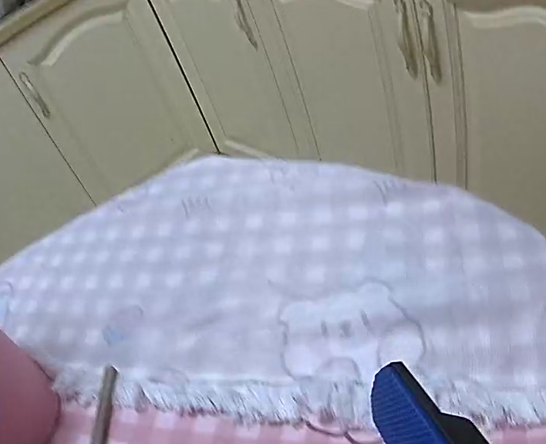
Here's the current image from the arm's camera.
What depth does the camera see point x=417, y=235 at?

28.3 cm

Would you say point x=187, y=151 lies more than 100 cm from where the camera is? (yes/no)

yes

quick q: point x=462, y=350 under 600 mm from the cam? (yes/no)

yes

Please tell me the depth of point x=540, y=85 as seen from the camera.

58.3 cm

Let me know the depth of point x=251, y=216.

33.6 cm

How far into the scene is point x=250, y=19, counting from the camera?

96.5 cm

